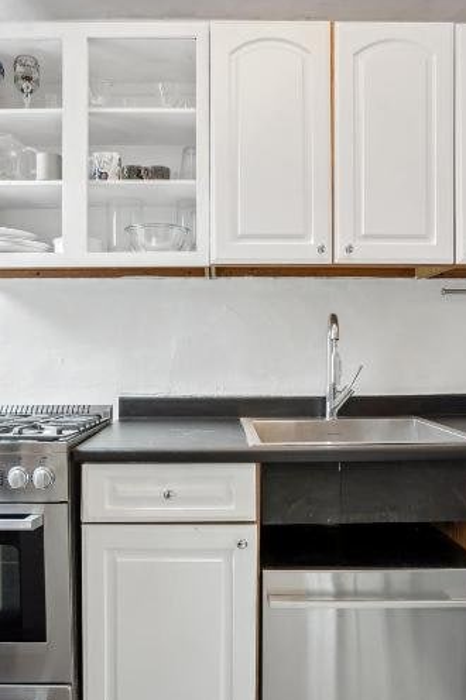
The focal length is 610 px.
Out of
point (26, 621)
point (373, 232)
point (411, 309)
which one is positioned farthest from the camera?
point (411, 309)

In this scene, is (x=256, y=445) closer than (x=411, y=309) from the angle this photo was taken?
Yes

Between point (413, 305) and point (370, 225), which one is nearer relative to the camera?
point (370, 225)

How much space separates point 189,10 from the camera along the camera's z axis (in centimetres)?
218

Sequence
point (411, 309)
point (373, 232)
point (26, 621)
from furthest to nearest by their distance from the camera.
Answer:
point (411, 309)
point (373, 232)
point (26, 621)

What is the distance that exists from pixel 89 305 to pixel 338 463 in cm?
113

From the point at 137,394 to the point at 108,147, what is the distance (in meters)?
0.93

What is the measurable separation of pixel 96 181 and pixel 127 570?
1.22 m

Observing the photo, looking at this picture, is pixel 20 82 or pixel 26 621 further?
pixel 20 82

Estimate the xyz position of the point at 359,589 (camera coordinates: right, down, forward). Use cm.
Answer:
(34, 65, 167)

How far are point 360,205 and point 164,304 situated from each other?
800 mm

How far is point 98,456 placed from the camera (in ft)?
5.34

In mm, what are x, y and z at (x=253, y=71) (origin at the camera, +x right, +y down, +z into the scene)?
(64, -884, 1985)

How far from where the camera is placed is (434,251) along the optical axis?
6.54ft

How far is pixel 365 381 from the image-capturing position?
7.70 feet

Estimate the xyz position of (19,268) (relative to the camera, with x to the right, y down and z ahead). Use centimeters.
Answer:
(-72, -27, 206)

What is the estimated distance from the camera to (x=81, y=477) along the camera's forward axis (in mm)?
1659

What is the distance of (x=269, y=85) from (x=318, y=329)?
2.84 ft

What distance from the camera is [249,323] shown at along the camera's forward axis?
2332 mm

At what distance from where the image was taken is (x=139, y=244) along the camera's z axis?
202 centimetres

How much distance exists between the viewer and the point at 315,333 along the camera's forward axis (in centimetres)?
234

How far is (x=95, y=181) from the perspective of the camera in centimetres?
201

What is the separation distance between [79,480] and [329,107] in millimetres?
1382
